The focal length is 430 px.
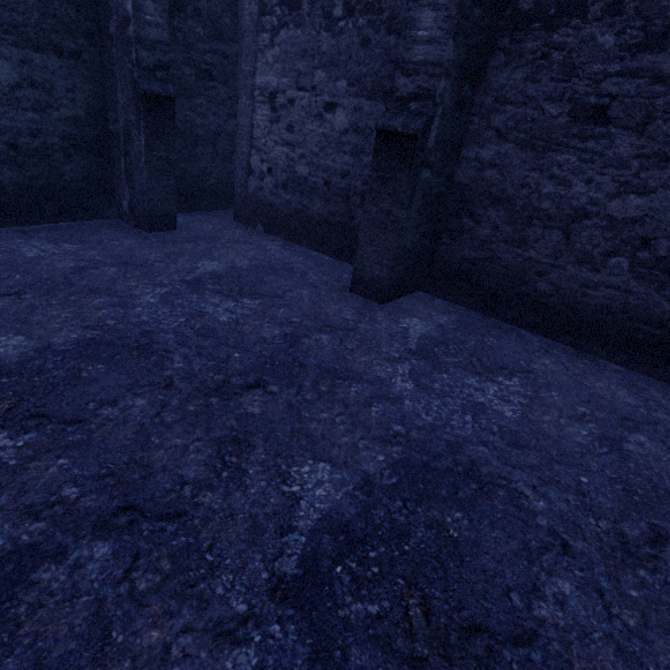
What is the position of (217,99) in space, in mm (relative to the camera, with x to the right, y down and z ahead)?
(-2505, -4952, 9219)

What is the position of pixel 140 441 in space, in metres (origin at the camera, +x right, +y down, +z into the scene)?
(-1.48, 0.81, 3.13)

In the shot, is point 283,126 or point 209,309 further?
point 283,126

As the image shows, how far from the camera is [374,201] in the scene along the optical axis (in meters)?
6.00

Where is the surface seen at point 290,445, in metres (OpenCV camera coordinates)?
(-0.36, 0.89, 3.38)

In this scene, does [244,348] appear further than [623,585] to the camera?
Yes

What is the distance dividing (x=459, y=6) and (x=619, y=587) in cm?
560

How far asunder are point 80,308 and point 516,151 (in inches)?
227

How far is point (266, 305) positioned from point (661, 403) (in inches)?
187

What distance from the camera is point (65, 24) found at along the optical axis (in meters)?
6.70

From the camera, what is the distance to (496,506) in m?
3.18

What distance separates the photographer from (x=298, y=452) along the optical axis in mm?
3326

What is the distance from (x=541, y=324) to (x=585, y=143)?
2.25 m

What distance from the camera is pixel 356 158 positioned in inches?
288

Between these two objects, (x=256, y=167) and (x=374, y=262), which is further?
(x=256, y=167)

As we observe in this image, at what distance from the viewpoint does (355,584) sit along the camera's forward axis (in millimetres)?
2425

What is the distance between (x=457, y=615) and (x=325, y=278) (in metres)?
5.38

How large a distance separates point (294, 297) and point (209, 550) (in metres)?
4.13

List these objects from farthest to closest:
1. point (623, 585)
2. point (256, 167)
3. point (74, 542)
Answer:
point (256, 167) → point (623, 585) → point (74, 542)

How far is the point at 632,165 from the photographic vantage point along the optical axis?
205 inches

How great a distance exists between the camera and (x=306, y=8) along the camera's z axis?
718 cm

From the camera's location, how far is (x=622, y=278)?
217 inches

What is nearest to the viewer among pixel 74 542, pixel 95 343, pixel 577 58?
pixel 74 542
